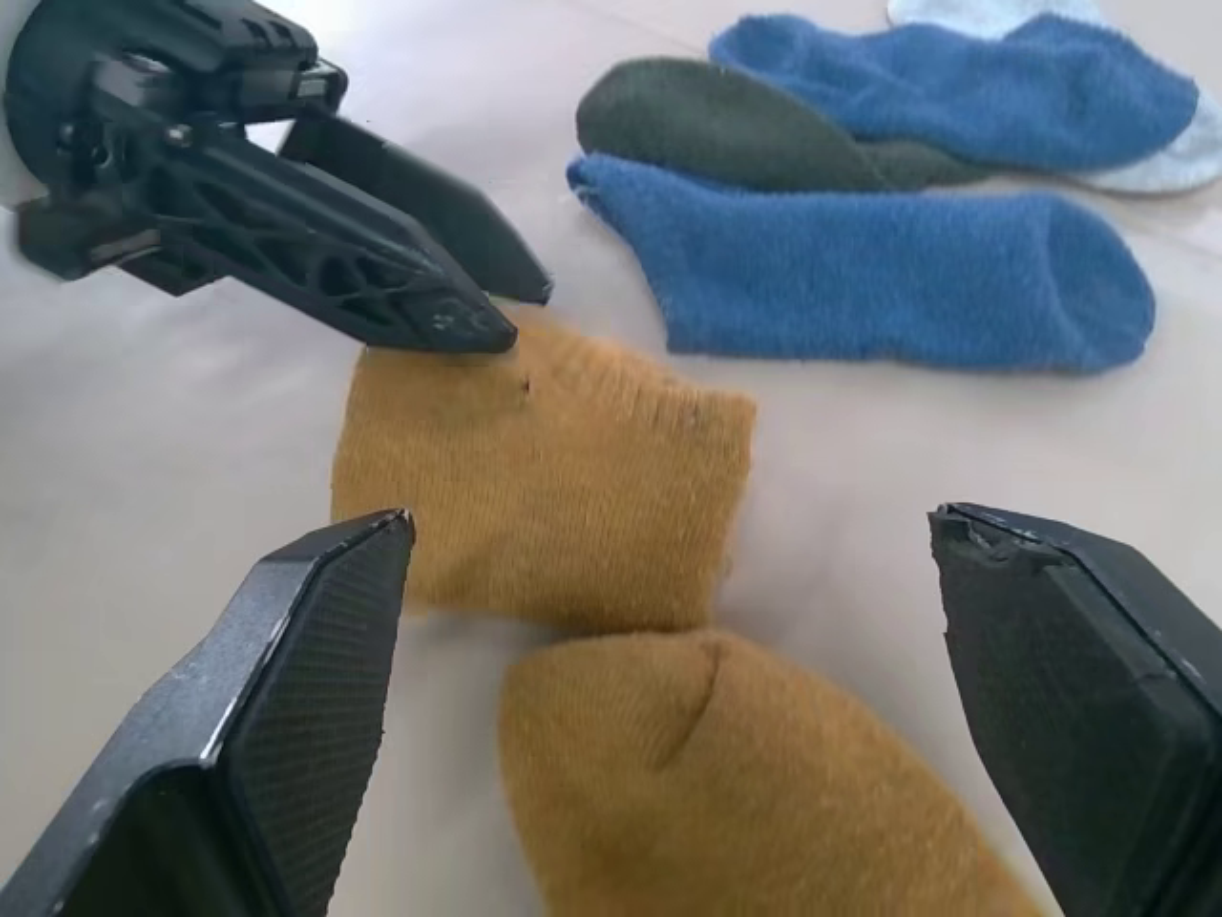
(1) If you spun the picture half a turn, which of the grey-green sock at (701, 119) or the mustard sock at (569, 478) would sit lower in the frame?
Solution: the grey-green sock
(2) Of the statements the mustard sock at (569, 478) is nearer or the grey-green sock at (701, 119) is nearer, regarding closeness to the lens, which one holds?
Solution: the mustard sock is nearer
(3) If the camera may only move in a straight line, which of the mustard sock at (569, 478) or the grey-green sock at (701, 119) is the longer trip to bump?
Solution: the grey-green sock
